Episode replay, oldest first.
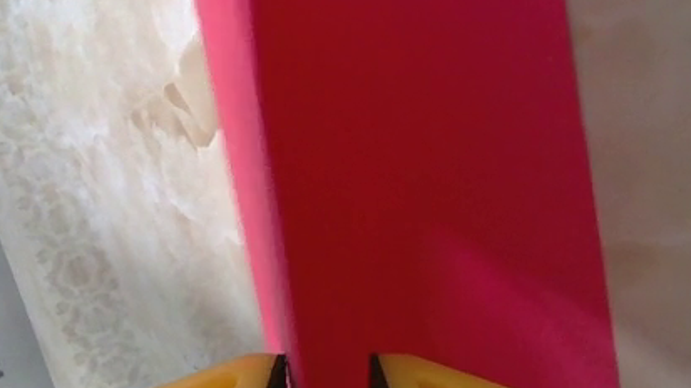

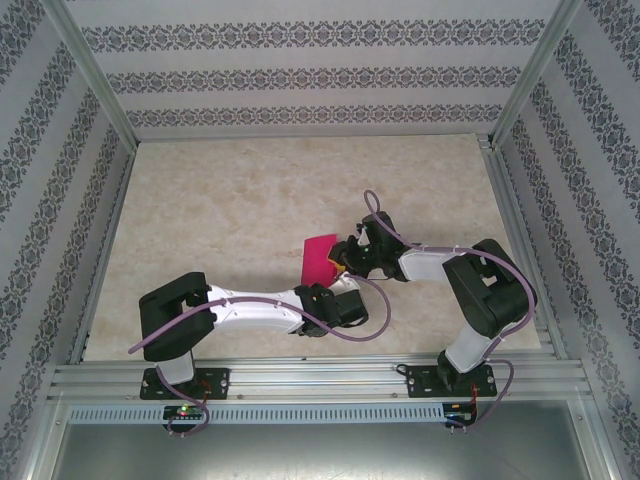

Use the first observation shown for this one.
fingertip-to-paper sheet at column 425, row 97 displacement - right by 1.6 cm, up by 3.2 cm and forward by 2.9 cm
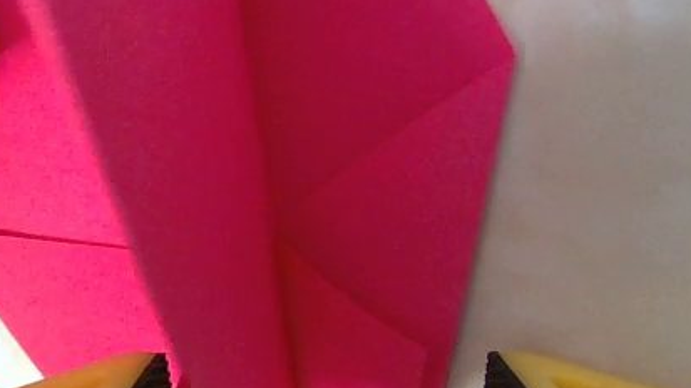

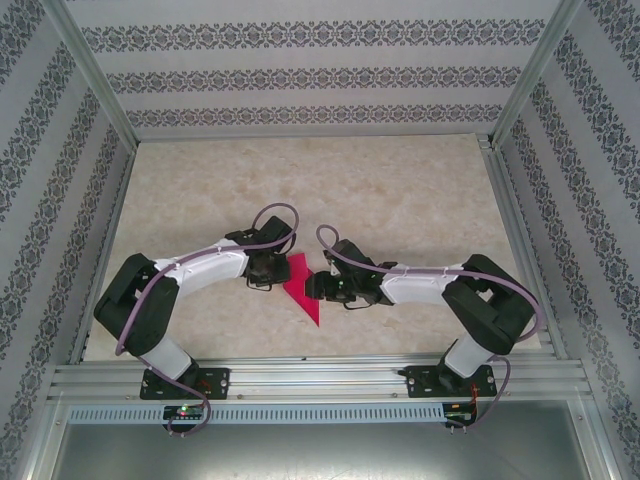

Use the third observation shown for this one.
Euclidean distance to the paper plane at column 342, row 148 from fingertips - 3.6 cm
